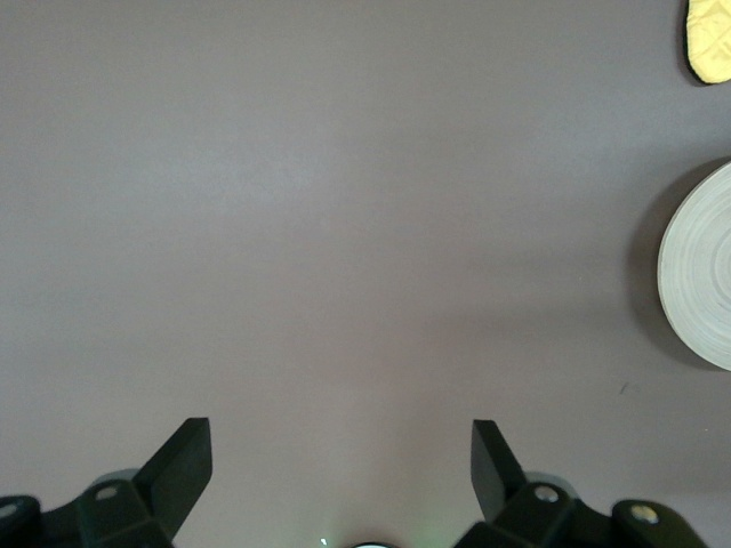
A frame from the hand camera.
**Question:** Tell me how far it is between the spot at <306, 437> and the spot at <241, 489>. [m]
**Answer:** The actual distance between the spot at <306, 437> and the spot at <241, 489> is close to 0.14 metres.

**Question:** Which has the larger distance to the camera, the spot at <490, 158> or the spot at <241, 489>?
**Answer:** Of the spot at <490, 158> and the spot at <241, 489>, the more distant from the viewpoint is the spot at <241, 489>.

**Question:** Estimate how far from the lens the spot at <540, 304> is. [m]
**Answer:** Looking through the camera, the spot at <540, 304> is about 0.63 metres away.

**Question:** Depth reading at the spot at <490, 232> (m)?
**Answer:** The camera sees the spot at <490, 232> at a depth of 0.61 metres.

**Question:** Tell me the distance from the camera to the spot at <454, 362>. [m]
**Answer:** The spot at <454, 362> is at a depth of 0.65 metres.

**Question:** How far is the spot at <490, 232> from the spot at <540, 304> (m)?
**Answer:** From the spot at <490, 232> to the spot at <540, 304> it is 0.13 metres.

